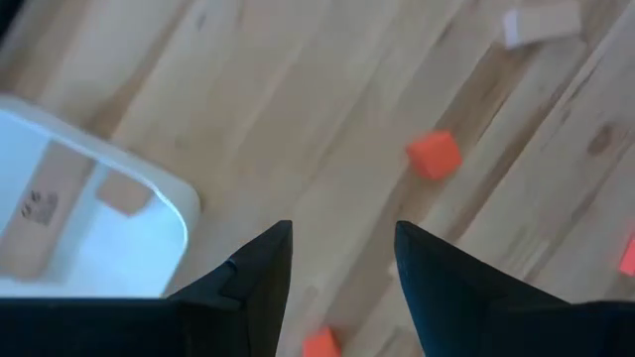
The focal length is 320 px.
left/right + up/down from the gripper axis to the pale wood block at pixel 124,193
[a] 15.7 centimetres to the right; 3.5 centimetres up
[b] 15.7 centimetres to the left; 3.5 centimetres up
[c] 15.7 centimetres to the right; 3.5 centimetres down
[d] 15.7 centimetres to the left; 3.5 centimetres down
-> d
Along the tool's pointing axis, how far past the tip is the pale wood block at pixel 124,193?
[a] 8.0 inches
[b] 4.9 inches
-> b
